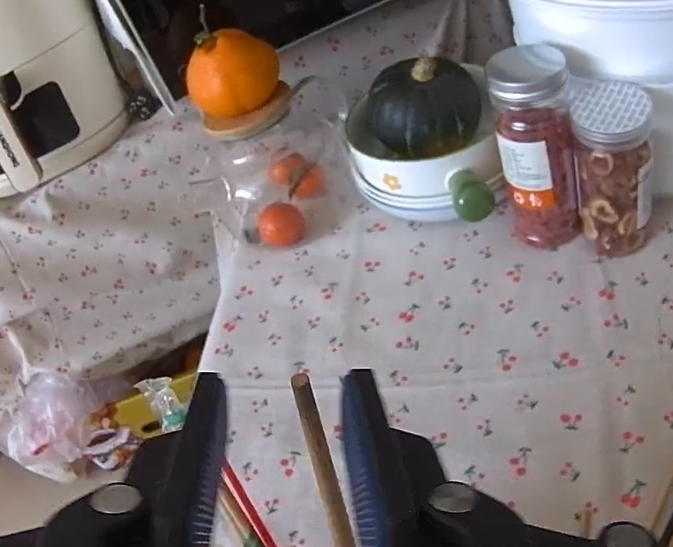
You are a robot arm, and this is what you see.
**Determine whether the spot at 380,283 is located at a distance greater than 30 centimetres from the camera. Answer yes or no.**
Yes

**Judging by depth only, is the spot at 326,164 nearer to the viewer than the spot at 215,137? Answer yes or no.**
No

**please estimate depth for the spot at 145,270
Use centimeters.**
~69.4 centimetres

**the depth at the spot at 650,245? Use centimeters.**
~40.7 centimetres

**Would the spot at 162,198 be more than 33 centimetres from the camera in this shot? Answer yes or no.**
Yes

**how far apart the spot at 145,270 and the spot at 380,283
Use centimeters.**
~35.1 centimetres

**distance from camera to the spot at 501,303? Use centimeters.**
~42.1 centimetres

